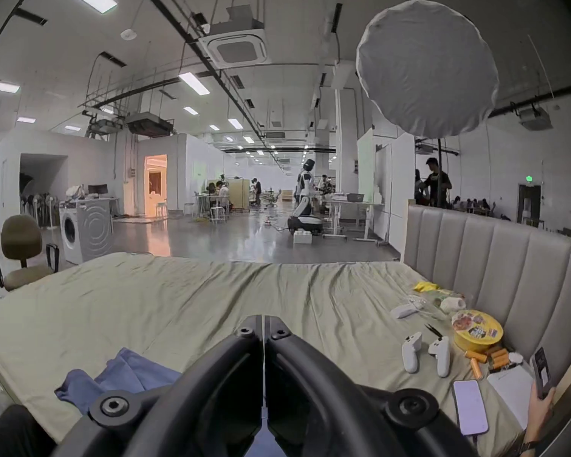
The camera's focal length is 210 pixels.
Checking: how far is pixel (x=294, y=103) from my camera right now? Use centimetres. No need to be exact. 753
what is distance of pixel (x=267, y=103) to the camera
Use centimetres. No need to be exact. 758
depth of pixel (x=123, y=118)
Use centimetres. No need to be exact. 527
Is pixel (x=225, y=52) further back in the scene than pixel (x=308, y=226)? no
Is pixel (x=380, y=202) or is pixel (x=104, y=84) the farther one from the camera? pixel (x=104, y=84)
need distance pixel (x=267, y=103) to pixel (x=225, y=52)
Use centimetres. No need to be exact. 533
